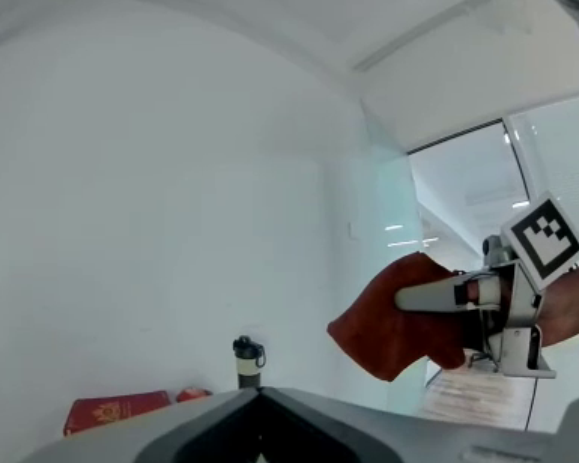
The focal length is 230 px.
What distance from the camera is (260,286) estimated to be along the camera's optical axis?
83.0 centimetres

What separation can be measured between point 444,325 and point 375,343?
0.251 feet

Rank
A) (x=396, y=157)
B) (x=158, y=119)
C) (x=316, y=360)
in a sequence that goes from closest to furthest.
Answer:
(x=158, y=119) < (x=316, y=360) < (x=396, y=157)

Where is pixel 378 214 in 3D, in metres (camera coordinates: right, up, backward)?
(0.582, 0.124, -1.499)

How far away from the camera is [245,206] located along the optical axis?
0.868 meters

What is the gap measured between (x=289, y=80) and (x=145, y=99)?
83.0cm

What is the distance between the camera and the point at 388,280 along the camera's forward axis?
244mm

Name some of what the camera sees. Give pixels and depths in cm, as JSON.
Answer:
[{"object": "cloth", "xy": [393, 325], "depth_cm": 22.0}]

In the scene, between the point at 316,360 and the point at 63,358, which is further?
the point at 316,360

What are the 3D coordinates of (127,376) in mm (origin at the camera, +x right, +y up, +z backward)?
(-473, -411, -466)

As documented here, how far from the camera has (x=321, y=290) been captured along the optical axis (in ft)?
3.358

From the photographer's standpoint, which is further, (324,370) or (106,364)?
(324,370)

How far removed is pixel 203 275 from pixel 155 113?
0.620m

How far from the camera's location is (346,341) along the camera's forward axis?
234 mm

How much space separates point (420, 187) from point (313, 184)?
2180 mm

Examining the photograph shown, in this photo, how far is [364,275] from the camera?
1269 mm

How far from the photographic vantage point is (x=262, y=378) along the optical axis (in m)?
0.741

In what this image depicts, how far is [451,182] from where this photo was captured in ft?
8.563
